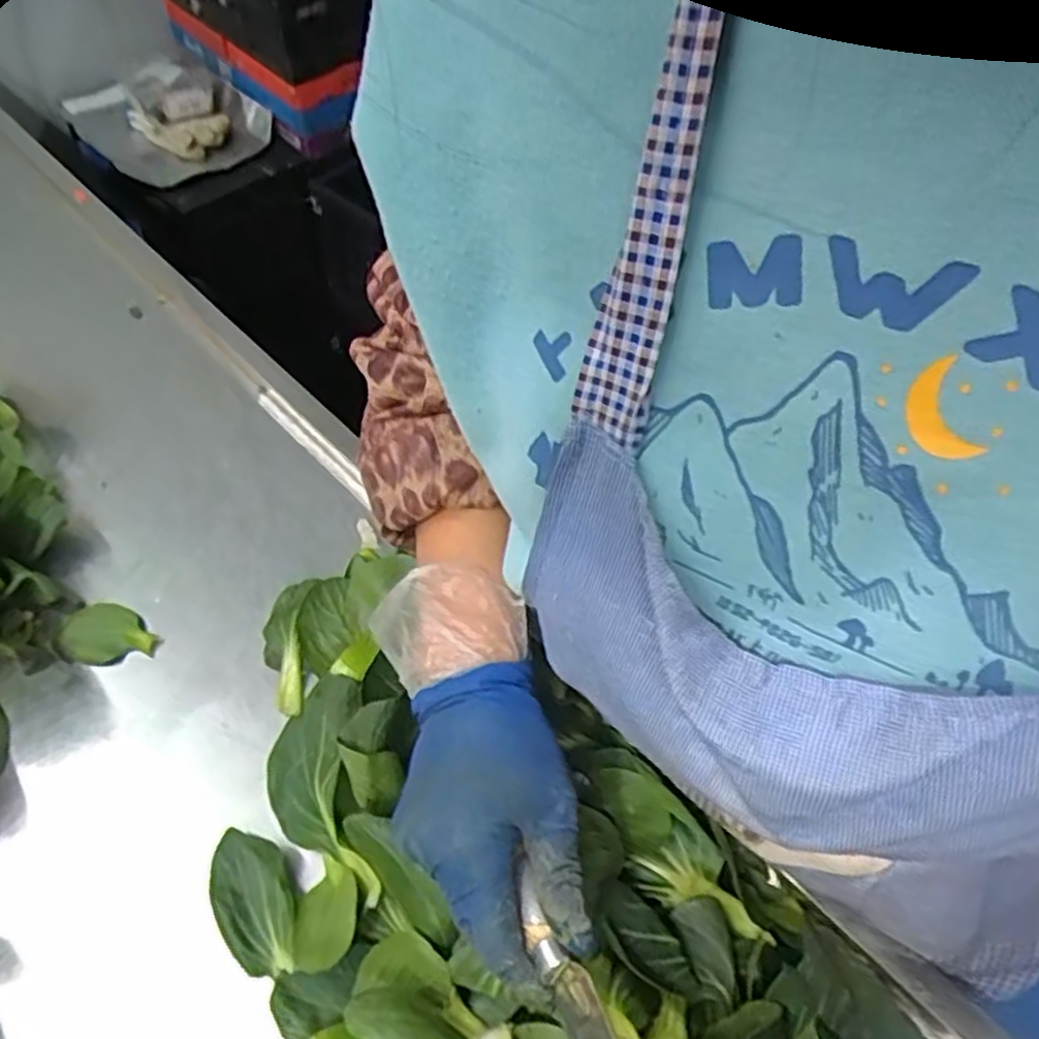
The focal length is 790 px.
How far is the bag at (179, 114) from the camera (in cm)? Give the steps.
Edge pixels: (61, 103), (271, 140)
Real size ≈ 31.3 cm
Size in the image = √((271 − 61)² + (140 − 103)²) = 213 px
Distance from the camera = focal length × real size / size in the image = 790 × 31.3 / 213 = 116.1 cm
